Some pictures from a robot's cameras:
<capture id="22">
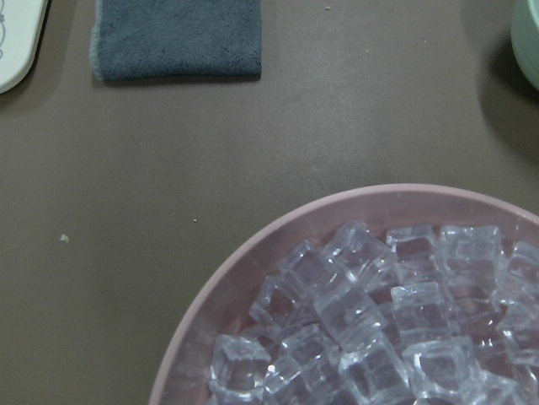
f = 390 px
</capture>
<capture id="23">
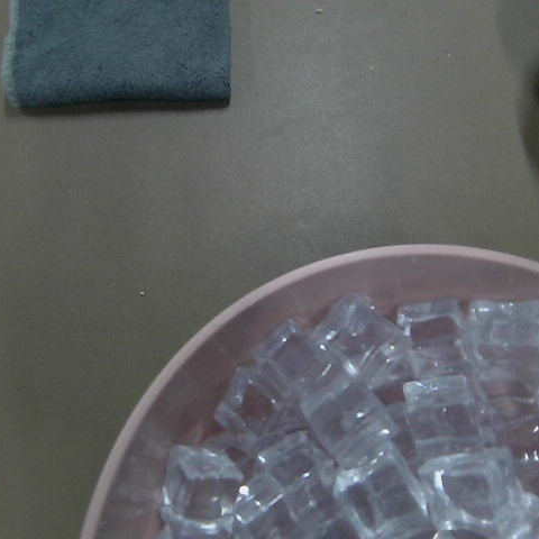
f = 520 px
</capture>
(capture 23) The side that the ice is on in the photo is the right.
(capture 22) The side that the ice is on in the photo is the right.
